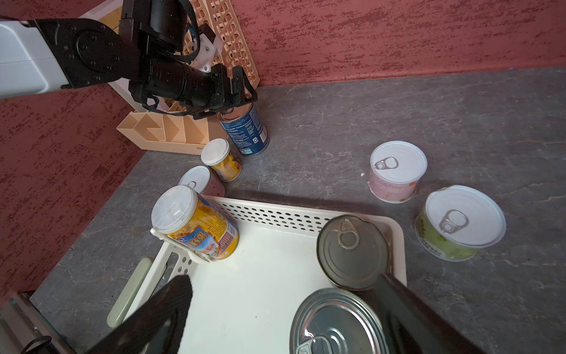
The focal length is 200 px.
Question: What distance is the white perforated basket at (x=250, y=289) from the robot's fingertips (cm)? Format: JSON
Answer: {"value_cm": 26.4}

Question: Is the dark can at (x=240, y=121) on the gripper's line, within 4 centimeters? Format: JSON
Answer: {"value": false}

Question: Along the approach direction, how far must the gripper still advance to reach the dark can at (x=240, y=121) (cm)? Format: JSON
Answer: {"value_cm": 35.1}

